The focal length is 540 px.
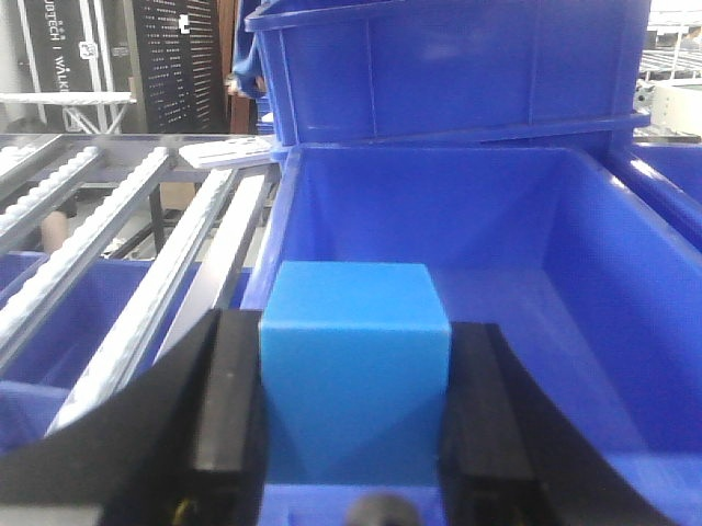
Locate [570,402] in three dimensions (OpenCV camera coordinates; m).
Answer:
(0.226, 0.160, 0.532)

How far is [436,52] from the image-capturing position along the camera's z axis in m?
0.627

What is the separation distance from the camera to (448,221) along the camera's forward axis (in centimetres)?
69.6

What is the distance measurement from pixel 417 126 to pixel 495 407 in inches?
24.04

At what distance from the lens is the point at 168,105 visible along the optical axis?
242.8 cm

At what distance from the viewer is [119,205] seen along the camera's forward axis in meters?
0.913

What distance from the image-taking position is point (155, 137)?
1.129 metres

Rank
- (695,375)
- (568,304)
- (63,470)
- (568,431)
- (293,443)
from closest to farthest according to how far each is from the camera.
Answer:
(63,470), (568,431), (293,443), (695,375), (568,304)

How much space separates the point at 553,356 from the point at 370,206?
0.273 metres

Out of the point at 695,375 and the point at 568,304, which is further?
the point at 568,304

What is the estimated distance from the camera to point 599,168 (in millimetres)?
592

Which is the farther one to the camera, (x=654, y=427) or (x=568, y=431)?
(x=654, y=427)

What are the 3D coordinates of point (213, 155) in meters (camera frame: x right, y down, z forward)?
(-0.221, -0.149, 0.962)

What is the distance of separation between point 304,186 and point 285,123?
0.093 m

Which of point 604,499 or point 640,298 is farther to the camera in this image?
point 640,298

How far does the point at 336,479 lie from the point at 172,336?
1.632 feet

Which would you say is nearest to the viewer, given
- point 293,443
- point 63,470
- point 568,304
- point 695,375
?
point 63,470

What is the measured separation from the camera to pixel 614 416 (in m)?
0.512

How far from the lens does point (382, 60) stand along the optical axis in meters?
0.632

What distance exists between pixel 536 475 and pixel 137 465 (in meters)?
0.051

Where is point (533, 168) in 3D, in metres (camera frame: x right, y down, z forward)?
(0.237, -0.086, 0.663)

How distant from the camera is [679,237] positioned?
0.452 meters

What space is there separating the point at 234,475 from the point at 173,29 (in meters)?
2.678
